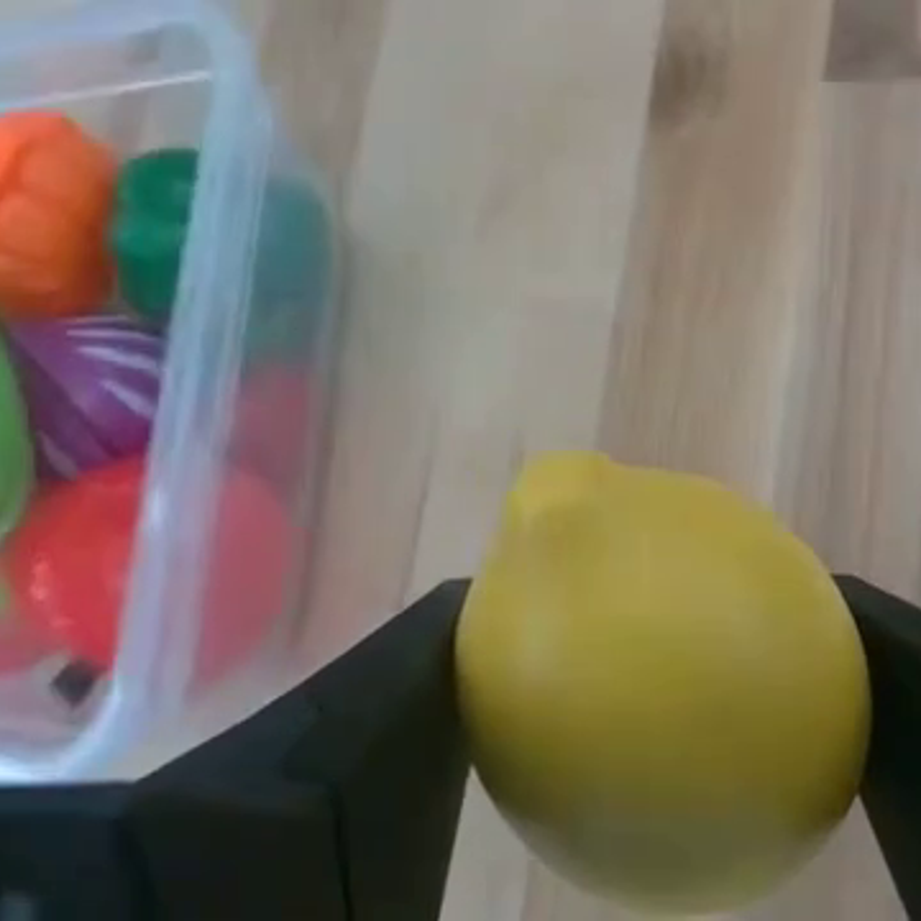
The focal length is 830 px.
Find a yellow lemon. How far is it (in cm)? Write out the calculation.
Pixel: (661, 651)
Edges: (465, 608), (860, 771)
Size in pixels = sqrt((860 - 465)^2 + (771 - 608)^2) = 427 px
Physical size ≈ 4.3 cm
Distance from the camera = focal length * physical size / size in pixels = 830 * 4.3 / 427 = 8.4 cm
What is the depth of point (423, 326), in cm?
22.1
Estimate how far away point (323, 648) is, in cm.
21.2
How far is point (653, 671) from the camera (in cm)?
7.6
